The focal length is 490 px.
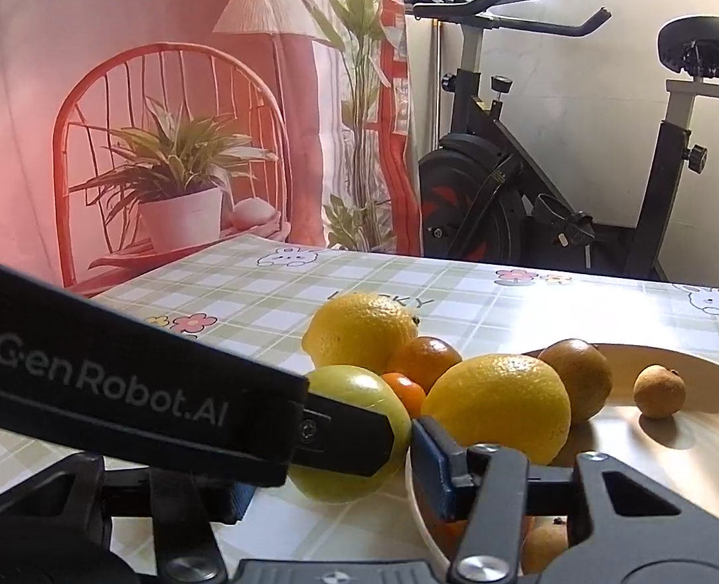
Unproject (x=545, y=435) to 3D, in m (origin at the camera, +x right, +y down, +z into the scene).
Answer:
(0.070, 0.053, 0.172)

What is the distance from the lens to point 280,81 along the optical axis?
784 mm

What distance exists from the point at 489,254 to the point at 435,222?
0.616ft

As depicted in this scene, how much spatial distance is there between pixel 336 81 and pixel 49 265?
627mm

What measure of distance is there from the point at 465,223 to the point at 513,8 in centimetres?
66.2

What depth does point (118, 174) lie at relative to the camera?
632 mm

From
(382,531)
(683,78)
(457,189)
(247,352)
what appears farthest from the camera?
(457,189)

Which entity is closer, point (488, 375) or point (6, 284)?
point (6, 284)

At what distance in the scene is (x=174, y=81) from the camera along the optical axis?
2.162 feet

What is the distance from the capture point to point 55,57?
1.728ft

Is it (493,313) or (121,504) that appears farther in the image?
(493,313)

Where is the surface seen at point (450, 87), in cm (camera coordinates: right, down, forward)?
(23.4, -52.0, 117.6)

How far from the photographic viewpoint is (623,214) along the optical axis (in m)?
1.18

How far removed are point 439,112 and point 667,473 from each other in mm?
1487

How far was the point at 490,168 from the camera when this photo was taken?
1.13 meters

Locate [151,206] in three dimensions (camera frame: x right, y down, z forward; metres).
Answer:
(-0.302, -0.126, 0.674)

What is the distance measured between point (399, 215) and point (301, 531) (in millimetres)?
1059

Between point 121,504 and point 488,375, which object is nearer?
point 121,504

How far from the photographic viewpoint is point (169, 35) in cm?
63.5

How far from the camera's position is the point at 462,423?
17.6 cm

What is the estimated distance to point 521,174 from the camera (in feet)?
3.56

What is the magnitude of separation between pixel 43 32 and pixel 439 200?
1022mm

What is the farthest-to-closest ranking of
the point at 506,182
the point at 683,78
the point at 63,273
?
the point at 506,182
the point at 683,78
the point at 63,273
